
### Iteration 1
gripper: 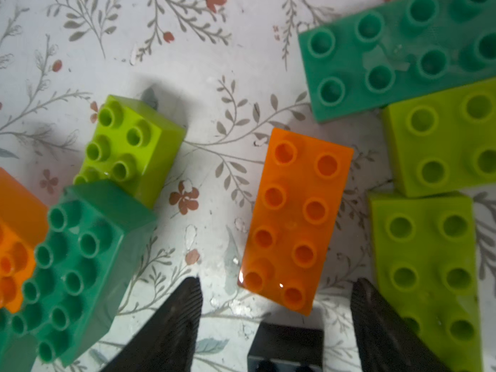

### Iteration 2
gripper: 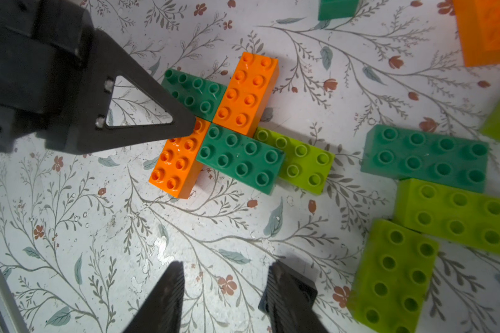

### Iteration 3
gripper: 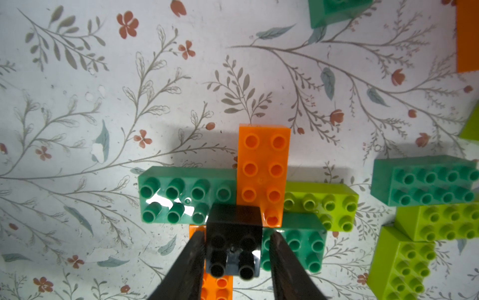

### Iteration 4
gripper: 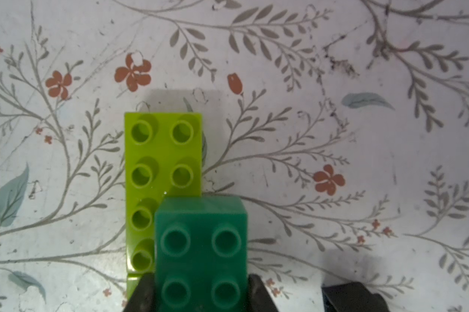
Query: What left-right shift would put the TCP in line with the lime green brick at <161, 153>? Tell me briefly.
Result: Roughly 0.7 inches to the left.
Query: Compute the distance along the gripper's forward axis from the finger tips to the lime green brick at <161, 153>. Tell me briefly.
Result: Around 1.2 inches to go.
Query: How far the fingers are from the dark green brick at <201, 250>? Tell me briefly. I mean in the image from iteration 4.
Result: Distance is 0.9 inches.
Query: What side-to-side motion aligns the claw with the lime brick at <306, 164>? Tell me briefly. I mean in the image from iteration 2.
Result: It comes to 2.4 inches to the right.
